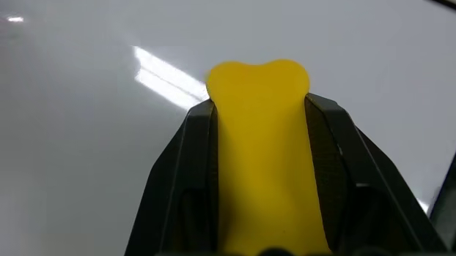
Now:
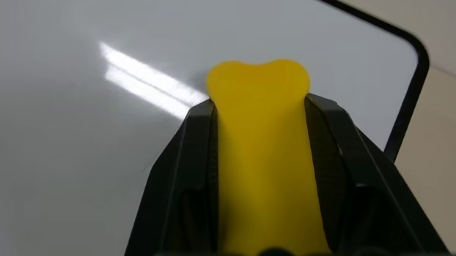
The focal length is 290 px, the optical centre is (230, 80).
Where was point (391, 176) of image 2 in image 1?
on the gripper
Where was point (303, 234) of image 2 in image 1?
moved
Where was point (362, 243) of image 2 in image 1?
on the gripper
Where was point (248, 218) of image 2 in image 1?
moved
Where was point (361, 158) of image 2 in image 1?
on the gripper
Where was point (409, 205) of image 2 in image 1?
on the gripper
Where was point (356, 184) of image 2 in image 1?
on the gripper
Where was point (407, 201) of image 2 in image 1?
on the gripper
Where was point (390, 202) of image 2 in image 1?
on the gripper
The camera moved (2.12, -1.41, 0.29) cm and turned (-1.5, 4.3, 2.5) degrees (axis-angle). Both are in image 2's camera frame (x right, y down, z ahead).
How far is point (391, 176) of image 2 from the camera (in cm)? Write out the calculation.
Match in image 1: it moves with the camera, so can't triangulate
Depth by eye ≈ 6.4 cm
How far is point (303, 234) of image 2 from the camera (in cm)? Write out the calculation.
Match in image 1: it moved, so can't triangulate
Depth by eye ≈ 7.7 cm
